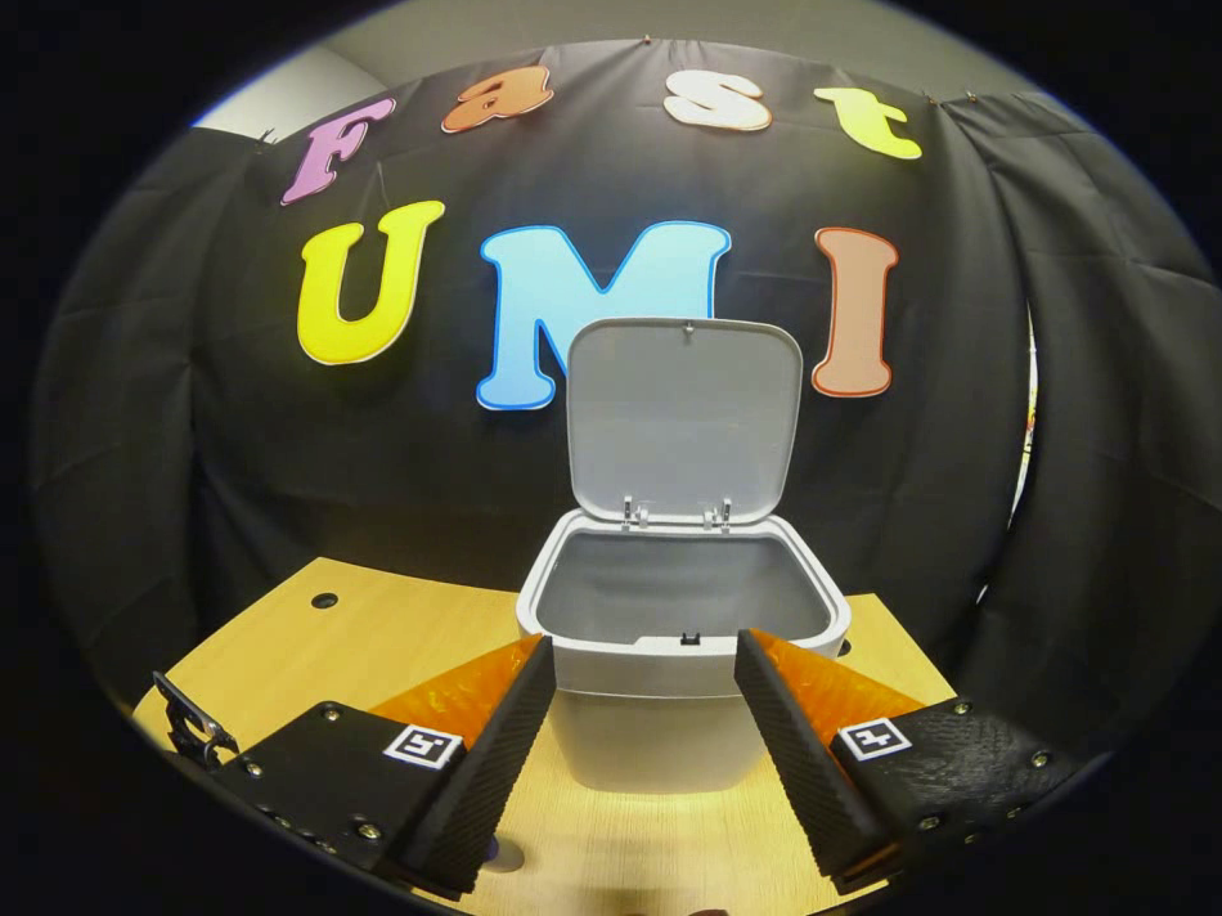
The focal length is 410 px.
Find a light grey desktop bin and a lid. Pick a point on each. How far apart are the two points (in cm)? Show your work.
Light grey desktop bin: at (672, 566), depth ~ 38.6 cm
Lid: at (683, 384), depth ~ 31.8 cm
Offset in the image plane ~ 18.5 cm
Depth offset = 38.6 - 31.8 = 6.8 cm
Total distance = sqrt(offset in the image plane**2 + depth offset**2) = sqrt(18.5**2 + 6.8**2) = 19.7 cm
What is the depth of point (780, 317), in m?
0.499
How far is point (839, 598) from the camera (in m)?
0.222
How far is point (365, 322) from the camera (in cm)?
48.5
